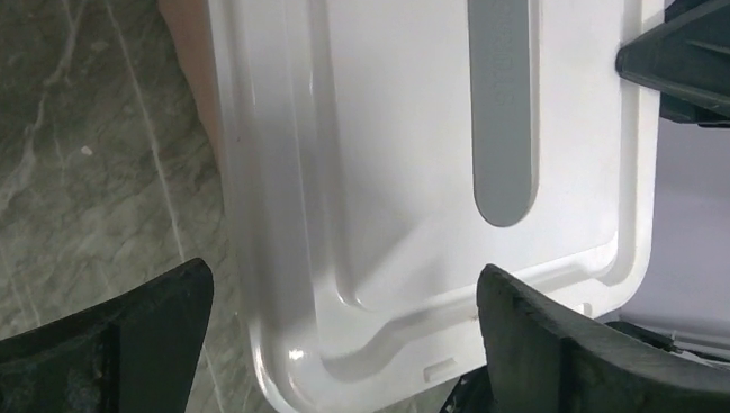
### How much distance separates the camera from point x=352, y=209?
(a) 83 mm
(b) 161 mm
b

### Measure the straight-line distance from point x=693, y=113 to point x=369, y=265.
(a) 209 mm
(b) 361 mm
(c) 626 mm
a

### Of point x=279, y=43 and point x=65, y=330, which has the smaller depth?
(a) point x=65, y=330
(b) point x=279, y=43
a

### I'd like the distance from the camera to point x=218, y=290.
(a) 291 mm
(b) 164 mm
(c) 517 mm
a

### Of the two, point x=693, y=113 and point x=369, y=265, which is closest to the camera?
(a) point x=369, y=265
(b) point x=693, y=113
a

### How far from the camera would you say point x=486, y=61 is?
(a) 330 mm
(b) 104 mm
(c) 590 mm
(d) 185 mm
d

